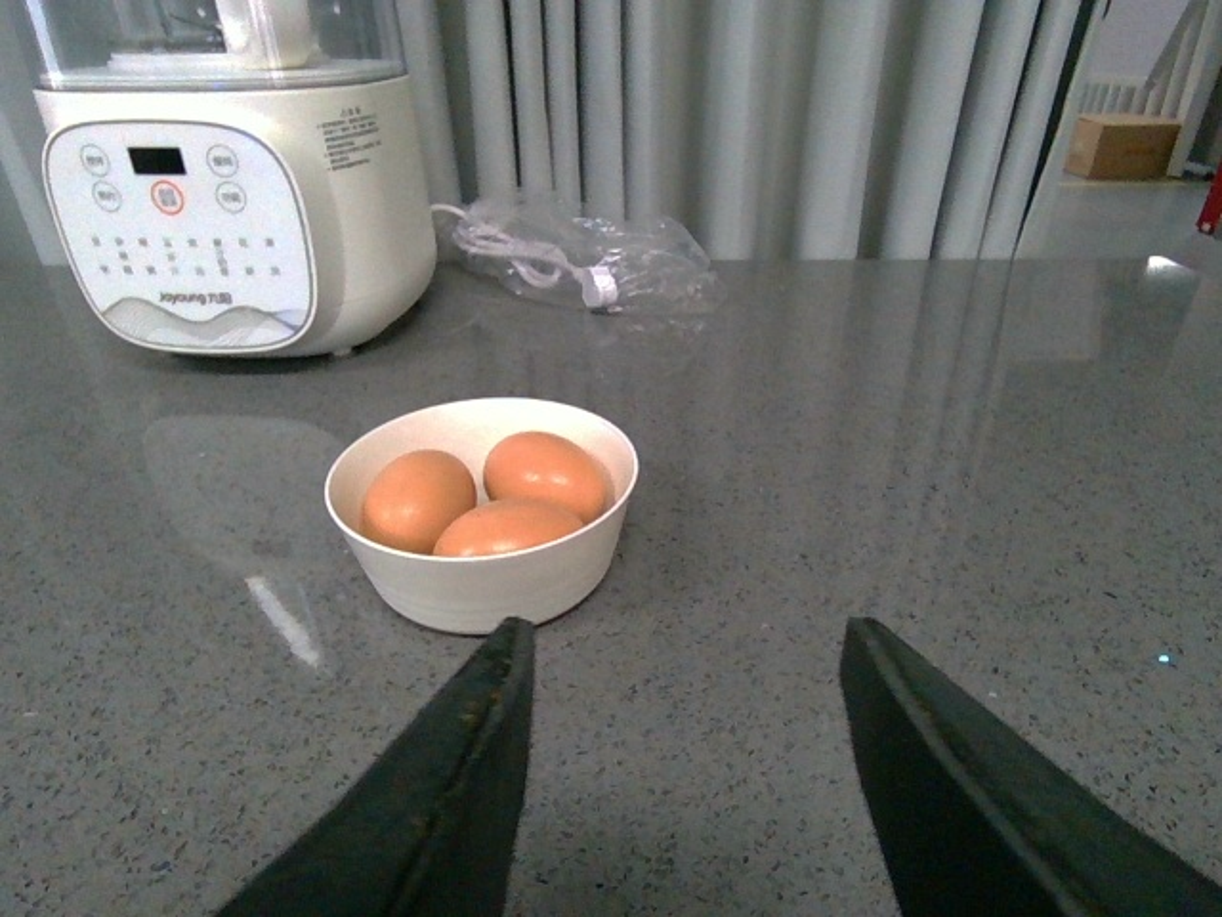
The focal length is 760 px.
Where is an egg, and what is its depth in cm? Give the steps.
Position in the image: (516, 524)
Opposite edges: (437, 539), (572, 512)
Apparent size = √((572 - 437)² + (539 - 512)²) = 138 px
True size ≈ 4.9 cm
Depth = focal length × true size / apparent size = 760 × 4.9 / 138 = 27.0 cm
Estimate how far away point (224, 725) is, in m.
0.244
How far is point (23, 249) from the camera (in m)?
0.734
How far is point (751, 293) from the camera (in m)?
0.623
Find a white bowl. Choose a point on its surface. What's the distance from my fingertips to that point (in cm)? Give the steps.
Where the fingertips would meet: at (672, 638), depth ≈ 10.0 cm
White bowl: at (447, 593), depth ≈ 25.4 cm
Forward = object depth - fingertip depth = 25.4 - 10.0 = 15.4 cm
Right of the fingertips ≈ -6.3 cm
Down from the fingertips ≈ 1.9 cm
Distance = √(forward² + right² + down²) = √(15.4² + (-6.3)² + 1.9²) = 16.7 cm
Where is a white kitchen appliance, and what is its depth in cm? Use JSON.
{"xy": [235, 170], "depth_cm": 40.9}
